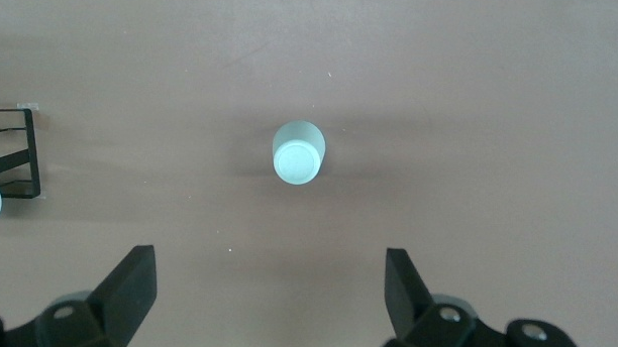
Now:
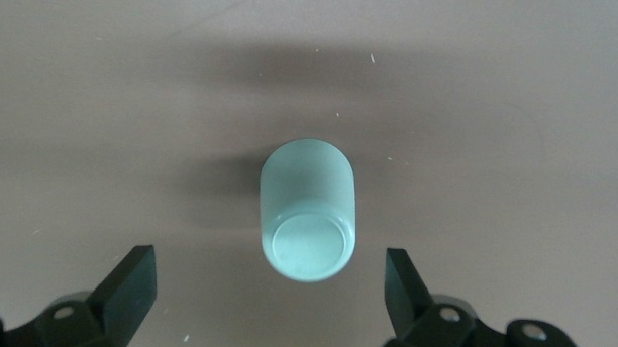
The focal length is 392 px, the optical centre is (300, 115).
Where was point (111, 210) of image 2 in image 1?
[188, 167]
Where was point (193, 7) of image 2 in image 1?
[234, 51]
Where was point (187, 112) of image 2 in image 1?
[231, 107]
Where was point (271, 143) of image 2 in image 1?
[277, 123]
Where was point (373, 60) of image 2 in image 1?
[329, 74]
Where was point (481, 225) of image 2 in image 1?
[401, 168]
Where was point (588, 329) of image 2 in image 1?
[478, 235]
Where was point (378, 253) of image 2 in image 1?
[342, 188]
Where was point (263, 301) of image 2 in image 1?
[276, 223]
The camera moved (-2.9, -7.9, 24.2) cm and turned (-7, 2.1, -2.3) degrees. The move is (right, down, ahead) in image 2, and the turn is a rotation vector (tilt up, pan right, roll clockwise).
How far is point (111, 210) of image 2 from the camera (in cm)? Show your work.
Match in image 1: (188, 167)
Lens distortion: small
Corrected for the turn = (188, 167) rotated by (7, -2.1, 2.3) degrees = (172, 114)
Disparity in y = 114 - 210 = -96 px
Pixels from centre = 114 - 115 = -1 px
Depth = (focal length × move down - pixels from centre × move ahead) / disparity = (392 × (-7.9) - (-1) × 24.2) / (-96) = (-3096.8 - (-24.2)) / (-96) = -3072.6 / (-96) = 32.0 cm
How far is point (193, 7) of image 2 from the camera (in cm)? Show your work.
Match in image 1: (234, 51)
Lens distortion: small
Corrected for the turn = (234, 51) rotated by (7, -2.1, 2.3) degrees = (221, -3)
Disparity in x = 221 - 193 = 28 px
Pixels from centre = 221 - 300 = -79 px
Depth = (focal length × move right - pixels from centre × move ahead) / disparity = (392 × (-2.9) - (-79) × 24.2) / 28 = (-1136.8 - (-1911.8)) / 28 = 775 / 28 = 27.7 cm
